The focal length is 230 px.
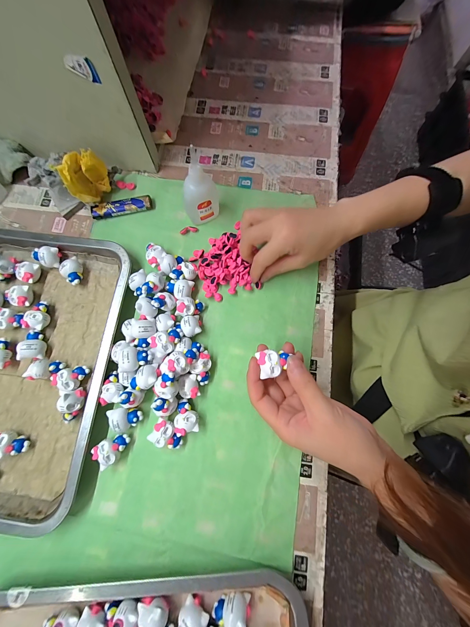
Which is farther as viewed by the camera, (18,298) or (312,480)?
(18,298)

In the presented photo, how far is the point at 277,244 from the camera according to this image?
0.237 metres

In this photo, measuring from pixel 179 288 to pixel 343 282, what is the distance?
3.203ft

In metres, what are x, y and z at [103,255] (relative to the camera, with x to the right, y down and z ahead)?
(-0.168, -0.074, 0.295)

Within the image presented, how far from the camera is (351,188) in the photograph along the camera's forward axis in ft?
3.944

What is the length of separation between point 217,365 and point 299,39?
0.572m

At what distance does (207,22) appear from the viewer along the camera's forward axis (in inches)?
16.01

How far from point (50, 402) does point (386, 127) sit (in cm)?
194.9

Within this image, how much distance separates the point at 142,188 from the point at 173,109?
14.0cm

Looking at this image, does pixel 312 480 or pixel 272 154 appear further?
pixel 272 154

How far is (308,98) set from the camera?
367 mm

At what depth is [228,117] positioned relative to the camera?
1.180 ft

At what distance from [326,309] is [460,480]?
0.186 metres

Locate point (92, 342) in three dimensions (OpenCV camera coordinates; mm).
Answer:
(-172, 35, 279)

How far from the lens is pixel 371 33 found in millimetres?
711

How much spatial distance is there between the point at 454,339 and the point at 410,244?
12.0cm

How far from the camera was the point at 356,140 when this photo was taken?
1011mm

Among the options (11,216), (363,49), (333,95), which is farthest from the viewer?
(363,49)

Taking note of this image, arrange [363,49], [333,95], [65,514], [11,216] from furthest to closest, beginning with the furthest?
[363,49] > [333,95] > [11,216] > [65,514]

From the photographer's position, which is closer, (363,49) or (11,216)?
(11,216)

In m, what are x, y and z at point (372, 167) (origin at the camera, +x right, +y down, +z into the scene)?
(0.747, -0.796, 1.252)

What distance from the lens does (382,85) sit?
83.5 cm

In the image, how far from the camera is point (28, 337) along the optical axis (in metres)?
0.265
